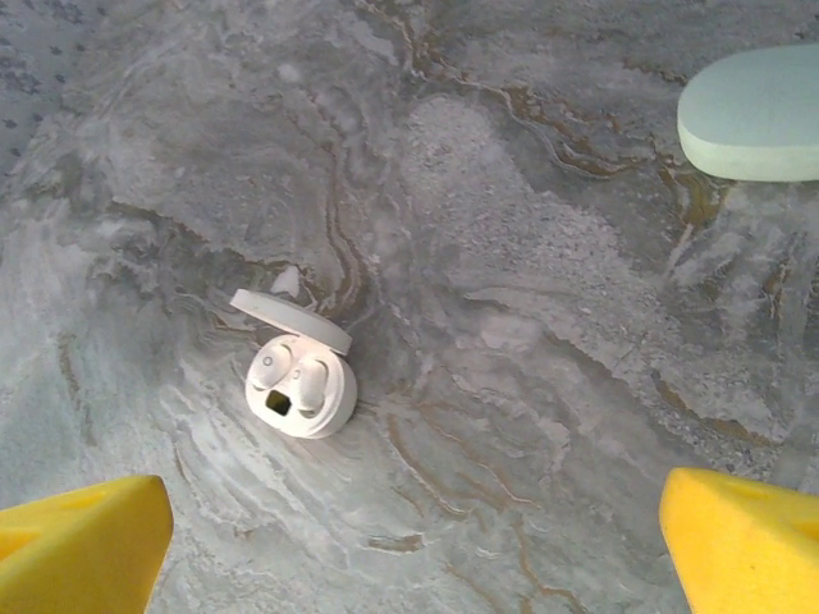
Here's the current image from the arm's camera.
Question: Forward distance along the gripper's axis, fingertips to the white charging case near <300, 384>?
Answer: 107 millimeters

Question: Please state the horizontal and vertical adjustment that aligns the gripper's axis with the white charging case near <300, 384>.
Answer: Left 47 millimeters / down 47 millimeters

